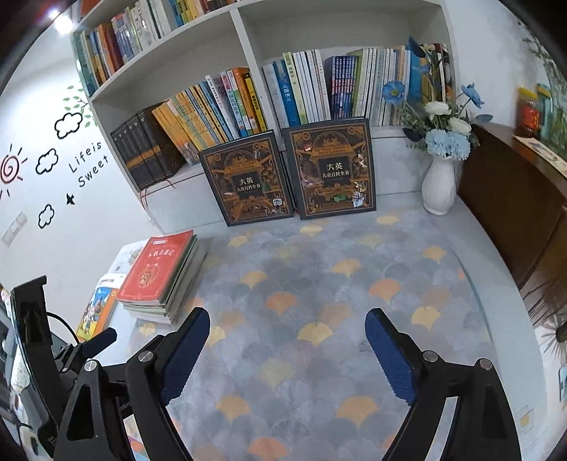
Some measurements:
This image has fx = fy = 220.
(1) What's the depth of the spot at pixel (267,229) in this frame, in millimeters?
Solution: approx. 563 millimeters
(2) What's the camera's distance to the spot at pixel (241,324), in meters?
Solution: approx. 0.378 meters
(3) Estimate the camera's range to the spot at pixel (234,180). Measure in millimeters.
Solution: approx. 517 millimeters
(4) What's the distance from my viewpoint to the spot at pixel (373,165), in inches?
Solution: approx. 17.8 inches
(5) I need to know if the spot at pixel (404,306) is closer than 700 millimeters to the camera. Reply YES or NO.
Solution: YES
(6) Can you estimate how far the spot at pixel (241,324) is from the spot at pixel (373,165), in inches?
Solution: approx. 17.5 inches
